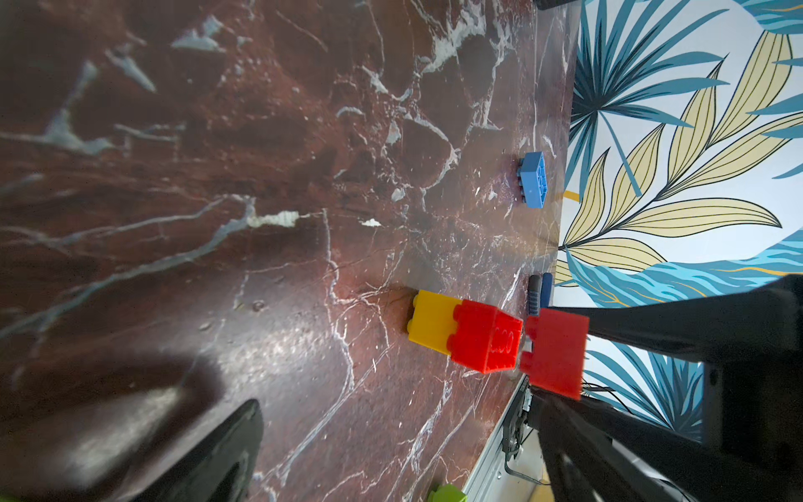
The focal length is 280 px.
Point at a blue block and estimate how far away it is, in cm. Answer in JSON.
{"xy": [531, 171], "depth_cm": 33.6}
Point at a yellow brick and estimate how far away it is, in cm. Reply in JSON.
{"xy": [433, 325], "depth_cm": 17.6}
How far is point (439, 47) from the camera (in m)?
0.187
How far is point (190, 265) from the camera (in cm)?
9.0
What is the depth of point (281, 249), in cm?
11.4
